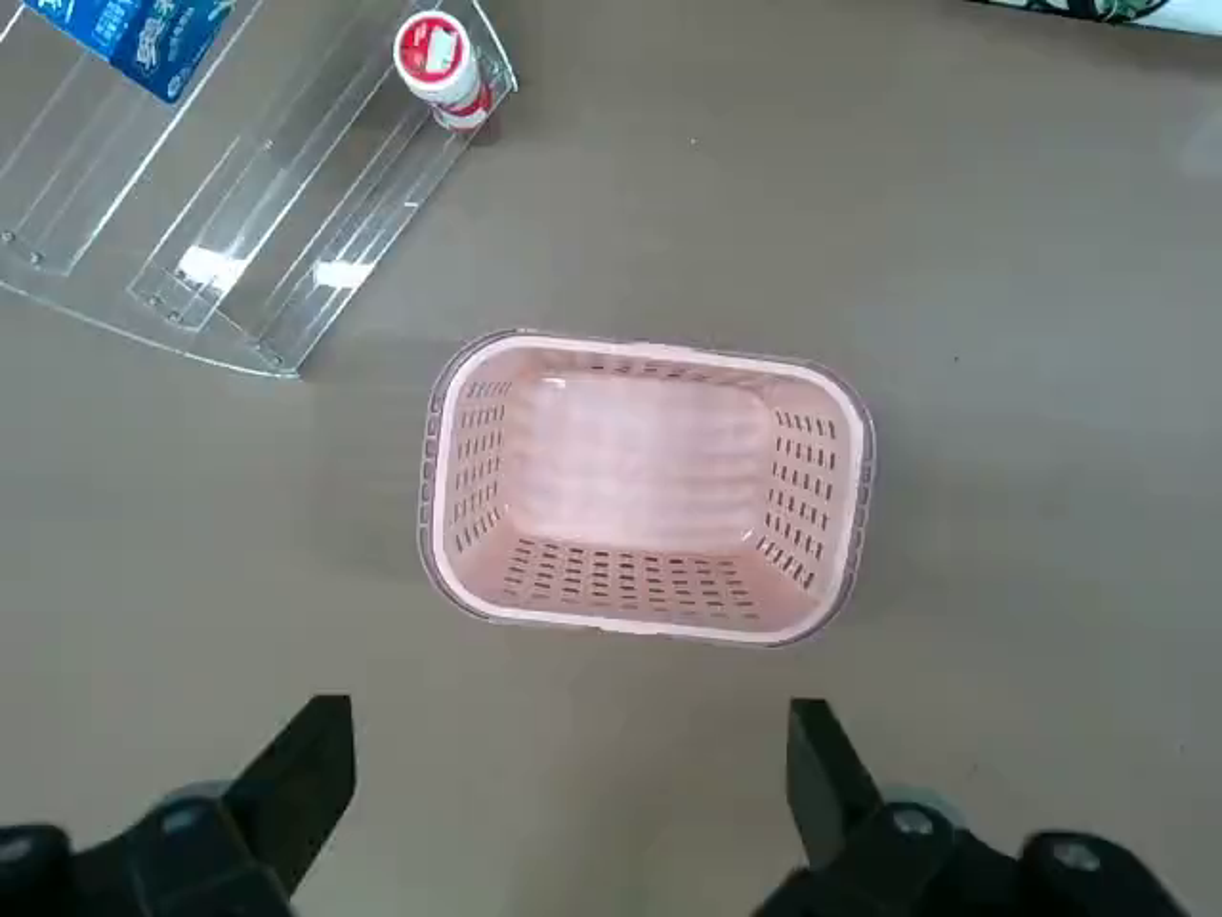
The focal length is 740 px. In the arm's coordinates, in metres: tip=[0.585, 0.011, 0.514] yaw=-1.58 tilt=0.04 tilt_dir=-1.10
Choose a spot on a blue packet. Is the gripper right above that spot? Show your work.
Blue packet: at (155, 39)
Going straight down, the gripper lands at: (592, 465)
Offset right in the picture ≈ -0.228 m
Offset up in the picture ≈ 0.256 m
Picture right, in the arm's axes = (cos(yaw), sin(yaw)) = (cos(-1.58), sin(-1.58)) = (-0.009, -1.000)
Picture up, in the arm's axes = (-sin(yaw), cos(yaw)) = (1.000, -0.009)
Move = offset right × picture right + offset up × picture up = -0.228 × (-0.009, -1.000) + 0.256 × (1.000, -0.009) = (0.258, 0.226) m
Goal = tip + move = (0.585, 0.011) + (0.258, 0.226) = (0.843, 0.237) m
Distance to move = √(0.258² + 0.226²) = 0.343 m
Lined up (within 0.02 m)? 0.343 ≥ 0.02, so no
